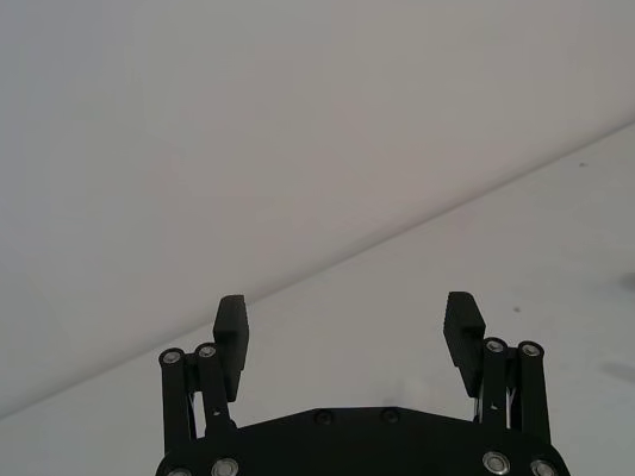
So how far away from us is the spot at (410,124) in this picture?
Roughly 49.5 cm from the viewpoint.
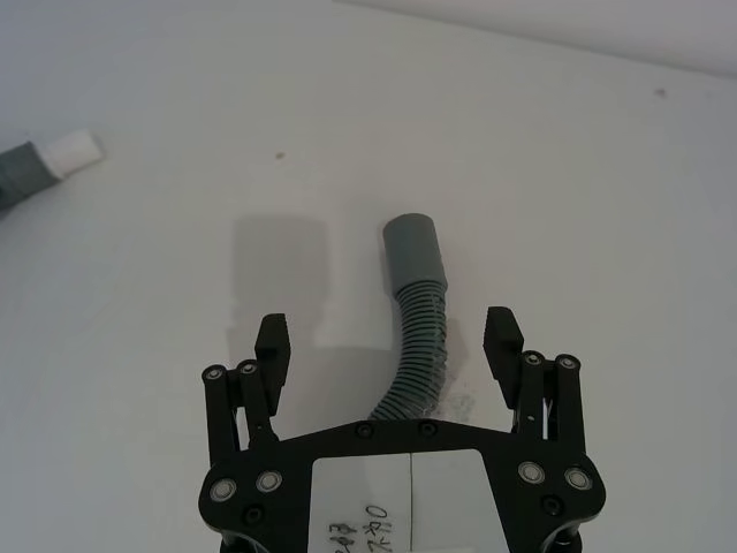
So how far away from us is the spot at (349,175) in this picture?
Roughly 27.3 cm from the viewpoint.
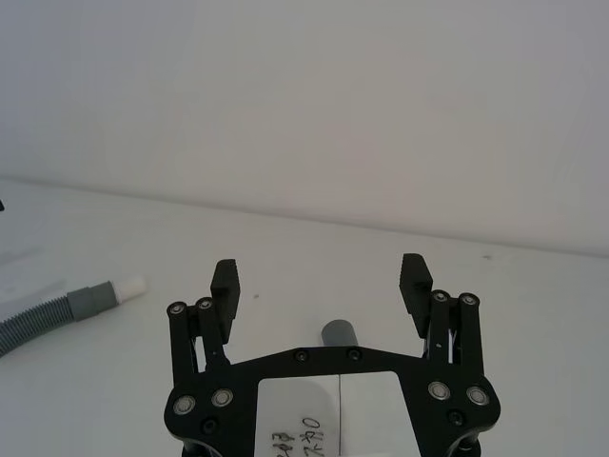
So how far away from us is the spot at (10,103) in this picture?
Roughly 48.2 cm from the viewpoint.
